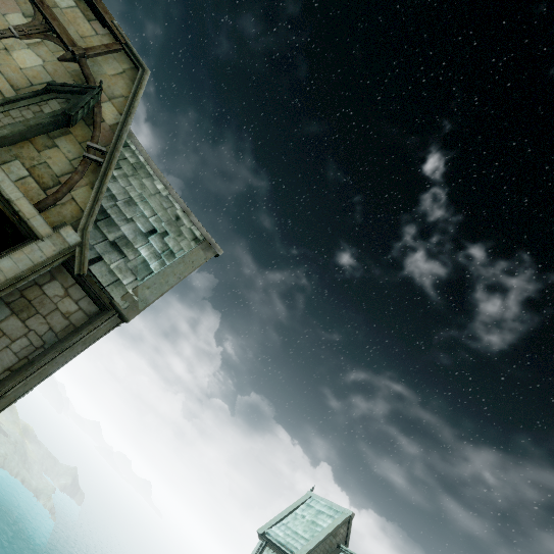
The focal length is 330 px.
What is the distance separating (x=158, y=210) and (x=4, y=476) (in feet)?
318

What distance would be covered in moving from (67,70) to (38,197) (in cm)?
441

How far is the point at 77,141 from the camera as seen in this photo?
9.53 metres

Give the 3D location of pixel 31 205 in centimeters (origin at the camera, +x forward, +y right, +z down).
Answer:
(825, -654, -189)

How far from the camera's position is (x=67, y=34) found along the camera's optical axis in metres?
9.89

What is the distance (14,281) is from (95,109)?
19.1 ft

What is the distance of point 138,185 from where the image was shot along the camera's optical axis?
39.2 ft

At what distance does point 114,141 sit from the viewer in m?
10.1

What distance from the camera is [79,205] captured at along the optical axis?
9.17 m

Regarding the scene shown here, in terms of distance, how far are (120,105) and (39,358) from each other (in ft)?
27.1

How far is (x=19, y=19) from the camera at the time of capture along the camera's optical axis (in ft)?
30.7

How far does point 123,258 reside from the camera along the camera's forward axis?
10.2 m

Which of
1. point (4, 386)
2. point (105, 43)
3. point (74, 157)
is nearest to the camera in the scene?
point (4, 386)

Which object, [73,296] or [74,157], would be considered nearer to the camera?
[73,296]

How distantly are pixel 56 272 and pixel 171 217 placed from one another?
16.1ft

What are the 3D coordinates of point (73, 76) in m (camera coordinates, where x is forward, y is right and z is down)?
(9.92, -6.44, -6.31)

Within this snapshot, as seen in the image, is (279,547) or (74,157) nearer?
(74,157)

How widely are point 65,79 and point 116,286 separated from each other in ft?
21.8

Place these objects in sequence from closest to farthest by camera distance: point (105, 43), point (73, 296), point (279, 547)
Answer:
point (73, 296) < point (105, 43) < point (279, 547)

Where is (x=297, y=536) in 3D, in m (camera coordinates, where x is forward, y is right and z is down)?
(26.23, 1.46, 20.83)

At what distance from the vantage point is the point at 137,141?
12755 millimetres

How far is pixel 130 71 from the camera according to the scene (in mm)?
11084
